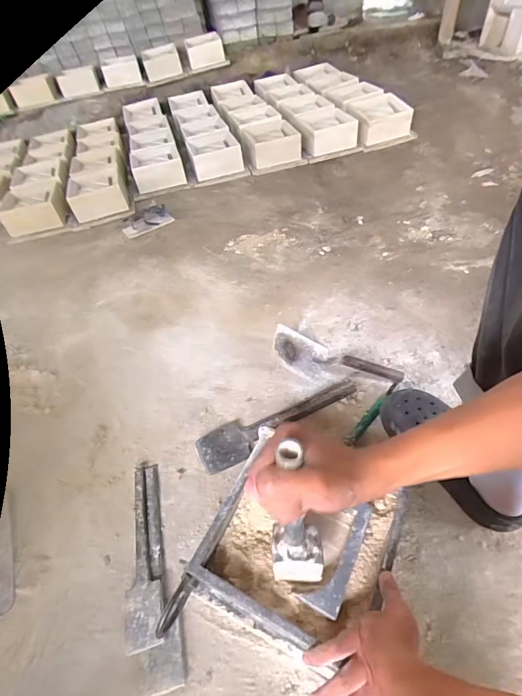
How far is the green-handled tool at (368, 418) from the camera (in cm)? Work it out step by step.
Edge pixels: (396, 383), (348, 445)
Actual size across the view ≈ 15.6 cm
Apparent size = √((396 - 348)² + (445 - 383)²) = 78 px
Focal length ≈ 380 px
Distance from the camera = focal length × actual size / apparent size = 380 × 15.6 / 78 = 76.0 cm
